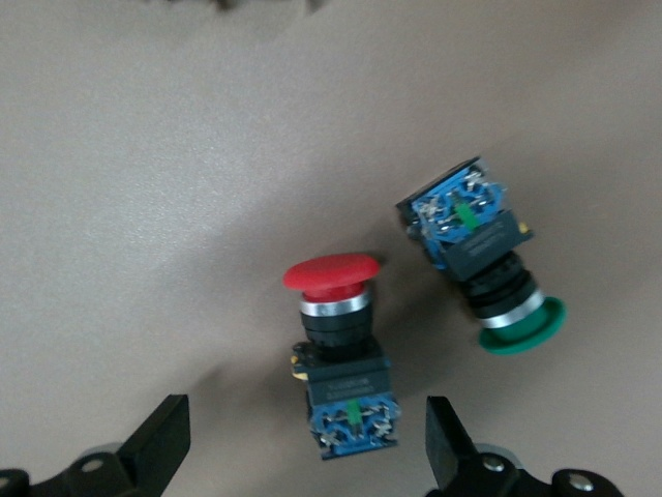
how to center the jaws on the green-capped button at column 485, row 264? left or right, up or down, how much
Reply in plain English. Centering the claw on the green-capped button at column 485, row 264 means moving it 68 mm to the right and 59 mm up.
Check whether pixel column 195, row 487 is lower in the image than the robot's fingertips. Yes.
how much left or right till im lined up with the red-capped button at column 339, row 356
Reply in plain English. The lateral shift required before the jaws line up with the red-capped button at column 339, row 356 is 13 mm to the right.
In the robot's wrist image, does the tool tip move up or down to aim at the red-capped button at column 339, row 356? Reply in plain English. Per the wrist feed, pointing the jaws at the red-capped button at column 339, row 356 needs a move up.
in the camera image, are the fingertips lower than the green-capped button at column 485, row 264 Yes.
